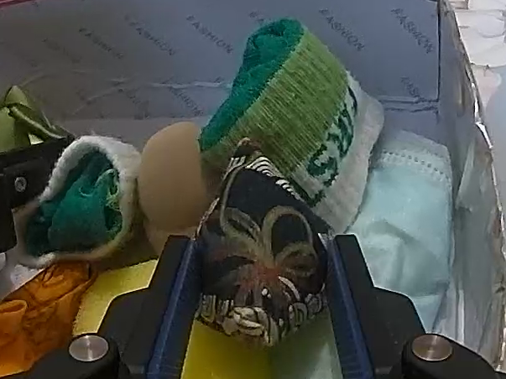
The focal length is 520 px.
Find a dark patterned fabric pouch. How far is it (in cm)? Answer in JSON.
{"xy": [262, 269], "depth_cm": 10.8}
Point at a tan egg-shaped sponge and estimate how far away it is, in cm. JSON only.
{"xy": [171, 185], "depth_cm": 15.6}
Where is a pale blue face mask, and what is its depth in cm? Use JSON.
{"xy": [400, 226], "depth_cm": 14.4}
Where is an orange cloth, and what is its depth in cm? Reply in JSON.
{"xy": [7, 326], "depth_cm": 13.4}
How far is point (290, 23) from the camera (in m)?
0.153
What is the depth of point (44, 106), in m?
0.260
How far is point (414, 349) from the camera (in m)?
0.076
